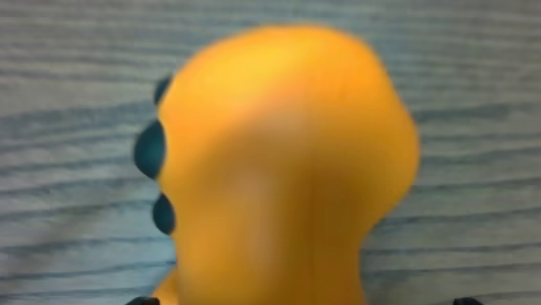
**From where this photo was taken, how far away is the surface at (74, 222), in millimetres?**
Approximately 149 millimetres.

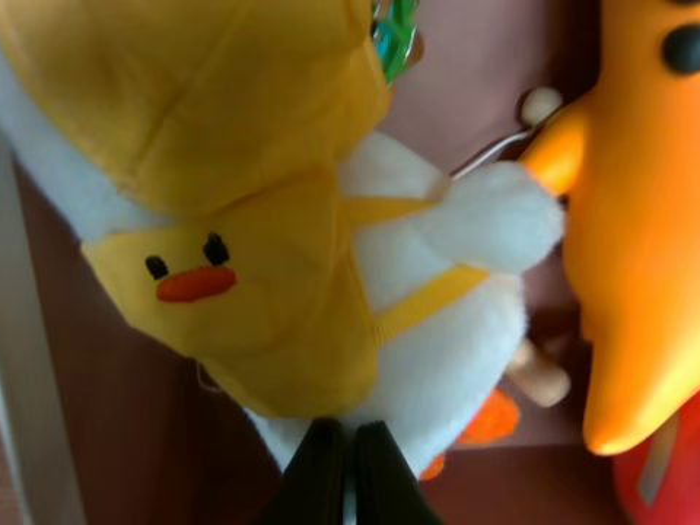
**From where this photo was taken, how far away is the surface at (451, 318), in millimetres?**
Approximately 96 millimetres.

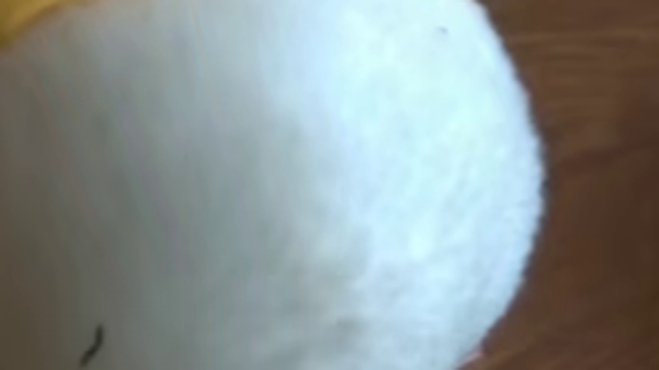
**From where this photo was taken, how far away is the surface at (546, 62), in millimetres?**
Approximately 459 millimetres.

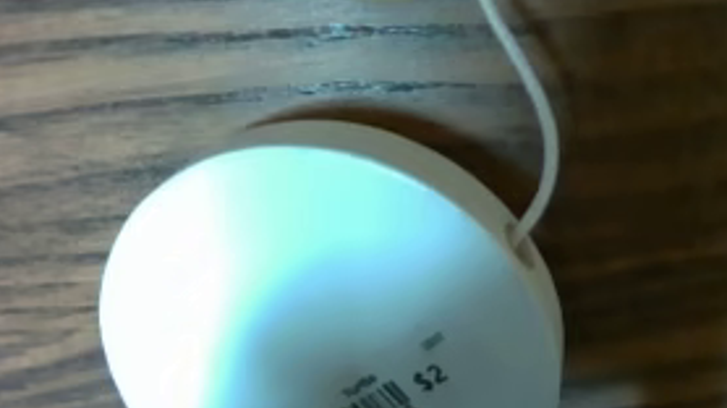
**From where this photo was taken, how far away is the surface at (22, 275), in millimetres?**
Approximately 108 millimetres.

